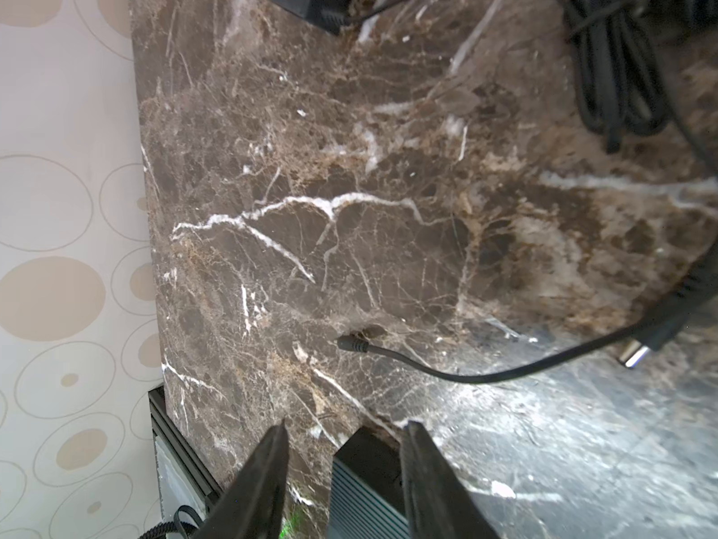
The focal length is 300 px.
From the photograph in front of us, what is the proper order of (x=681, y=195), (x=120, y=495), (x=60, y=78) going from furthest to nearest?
(x=120, y=495) > (x=60, y=78) > (x=681, y=195)

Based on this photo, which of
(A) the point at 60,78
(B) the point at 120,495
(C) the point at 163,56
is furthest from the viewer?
(B) the point at 120,495

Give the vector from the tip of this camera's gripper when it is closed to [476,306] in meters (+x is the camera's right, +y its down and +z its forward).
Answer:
(0.057, -0.035, 0.042)

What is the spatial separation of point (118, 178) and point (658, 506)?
549mm

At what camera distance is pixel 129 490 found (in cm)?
49.6

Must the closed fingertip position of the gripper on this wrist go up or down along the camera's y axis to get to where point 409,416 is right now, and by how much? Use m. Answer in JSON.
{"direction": "down", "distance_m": 0.026}

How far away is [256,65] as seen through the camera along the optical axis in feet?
0.660

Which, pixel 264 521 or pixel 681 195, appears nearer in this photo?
pixel 264 521

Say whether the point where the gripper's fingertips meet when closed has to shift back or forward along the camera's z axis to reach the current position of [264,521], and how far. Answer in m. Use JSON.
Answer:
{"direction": "back", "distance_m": 0.021}

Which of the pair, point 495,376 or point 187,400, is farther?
point 187,400

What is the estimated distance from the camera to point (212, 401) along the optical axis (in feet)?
1.092

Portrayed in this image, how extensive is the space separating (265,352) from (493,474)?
17.7 centimetres

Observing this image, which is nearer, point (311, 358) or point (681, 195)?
point (681, 195)

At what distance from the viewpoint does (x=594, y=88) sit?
3.91 inches

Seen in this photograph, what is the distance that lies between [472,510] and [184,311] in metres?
0.361

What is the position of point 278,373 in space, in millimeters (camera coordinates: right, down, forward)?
(-65, 78, 242)

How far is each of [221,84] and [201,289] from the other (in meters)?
0.182

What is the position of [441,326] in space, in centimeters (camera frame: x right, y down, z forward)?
(3.9, 2.6, 14.8)

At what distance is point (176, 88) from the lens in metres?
0.276

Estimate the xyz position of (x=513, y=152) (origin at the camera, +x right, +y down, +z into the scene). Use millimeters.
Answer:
(59, -42, 118)

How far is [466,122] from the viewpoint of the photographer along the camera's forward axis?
0.416ft

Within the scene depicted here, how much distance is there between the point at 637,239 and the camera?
0.101 meters

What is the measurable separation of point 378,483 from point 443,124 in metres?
0.166

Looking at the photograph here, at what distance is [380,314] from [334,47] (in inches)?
5.40

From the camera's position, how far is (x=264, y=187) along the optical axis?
21.5 centimetres

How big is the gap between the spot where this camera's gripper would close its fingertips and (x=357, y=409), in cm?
10.4

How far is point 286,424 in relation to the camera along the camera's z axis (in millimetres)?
247
